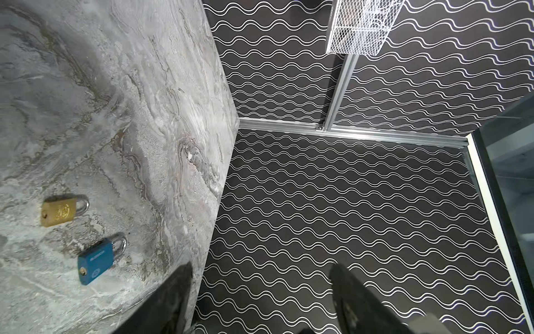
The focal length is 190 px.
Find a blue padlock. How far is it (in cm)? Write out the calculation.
Position in the image: (95, 260)
Endpoints: (94, 246), (109, 267)
Size in the image = sqrt((109 - 94)^2 + (267 - 246)^2) = 26 px
Actual size: about 3.6 cm
Distance = focal length * actual size / size in the image = 190 * 3.6 / 26 = 26.3 cm
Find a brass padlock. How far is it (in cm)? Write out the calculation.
Position in the image: (58, 211)
Endpoints: (63, 199), (66, 222)
Size in the image = sqrt((66 - 63)^2 + (222 - 199)^2) = 23 px
Actual size: about 2.4 cm
Distance = focal length * actual size / size in the image = 190 * 2.4 / 23 = 19.8 cm
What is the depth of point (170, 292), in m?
0.075
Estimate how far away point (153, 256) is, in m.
0.372
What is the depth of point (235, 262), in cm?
65.9
